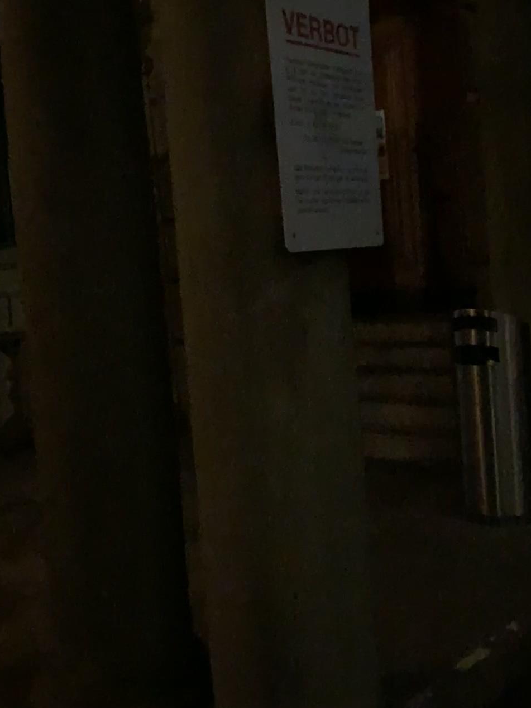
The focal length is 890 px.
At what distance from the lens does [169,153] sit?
2078mm

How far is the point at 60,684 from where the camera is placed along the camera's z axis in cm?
261

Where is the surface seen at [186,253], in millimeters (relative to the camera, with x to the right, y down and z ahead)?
(-189, -238, 2098)

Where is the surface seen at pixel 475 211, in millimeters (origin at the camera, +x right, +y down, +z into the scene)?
(1126, -764, 4770)

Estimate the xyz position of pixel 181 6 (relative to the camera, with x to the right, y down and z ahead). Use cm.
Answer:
(-19, -79, 198)

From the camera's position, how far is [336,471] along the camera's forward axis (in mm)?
2084

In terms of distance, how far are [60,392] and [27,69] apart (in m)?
0.90

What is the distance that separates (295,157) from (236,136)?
150 millimetres

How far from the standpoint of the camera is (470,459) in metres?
4.44

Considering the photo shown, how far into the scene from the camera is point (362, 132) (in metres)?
2.10

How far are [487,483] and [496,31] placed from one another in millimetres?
2344

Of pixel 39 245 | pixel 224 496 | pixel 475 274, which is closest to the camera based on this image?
pixel 224 496

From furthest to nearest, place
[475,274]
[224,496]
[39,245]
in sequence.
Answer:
[475,274]
[39,245]
[224,496]

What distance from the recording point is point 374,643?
88.7 inches

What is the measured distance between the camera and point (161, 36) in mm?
2030

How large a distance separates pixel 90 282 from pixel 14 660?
5.06 feet

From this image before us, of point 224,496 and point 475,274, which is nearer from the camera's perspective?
point 224,496

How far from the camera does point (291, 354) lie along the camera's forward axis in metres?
2.02

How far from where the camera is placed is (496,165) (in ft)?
15.5

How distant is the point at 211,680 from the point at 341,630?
361 millimetres

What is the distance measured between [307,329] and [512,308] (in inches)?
120
